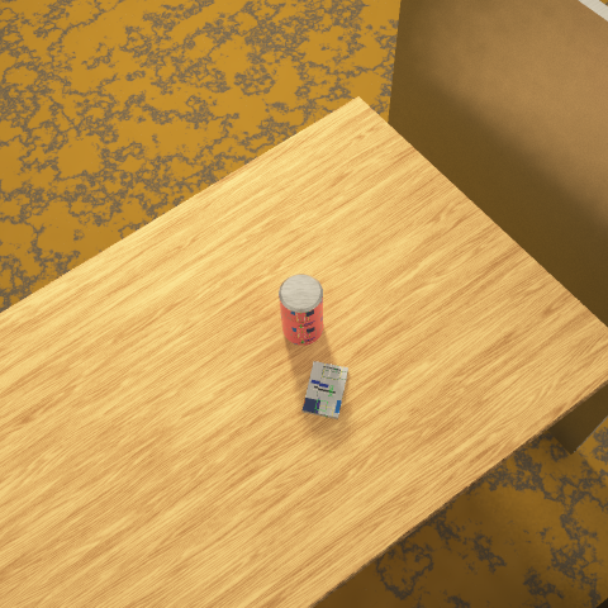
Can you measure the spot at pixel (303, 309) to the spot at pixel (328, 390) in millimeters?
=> 147 mm.
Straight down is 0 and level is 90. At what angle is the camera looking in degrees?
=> 28 deg.
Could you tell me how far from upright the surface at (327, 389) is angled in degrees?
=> 90 deg.
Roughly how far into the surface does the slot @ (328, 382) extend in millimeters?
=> 6 mm.
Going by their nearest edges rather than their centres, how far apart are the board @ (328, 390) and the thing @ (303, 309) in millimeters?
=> 31 mm.
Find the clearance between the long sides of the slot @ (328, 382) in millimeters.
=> 28 mm.
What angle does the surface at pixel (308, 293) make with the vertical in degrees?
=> 90 deg.
